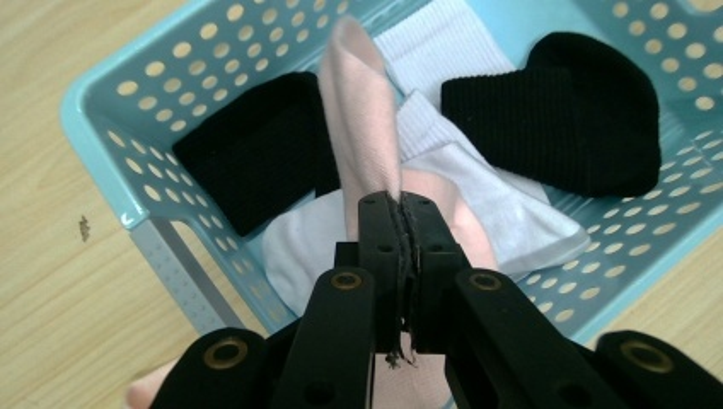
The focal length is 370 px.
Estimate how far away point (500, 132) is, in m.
0.200
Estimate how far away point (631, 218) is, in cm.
18.8
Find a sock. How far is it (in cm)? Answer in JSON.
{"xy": [251, 154], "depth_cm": 22.3}
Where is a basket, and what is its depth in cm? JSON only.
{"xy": [222, 46], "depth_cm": 18.5}
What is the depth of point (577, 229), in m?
0.189
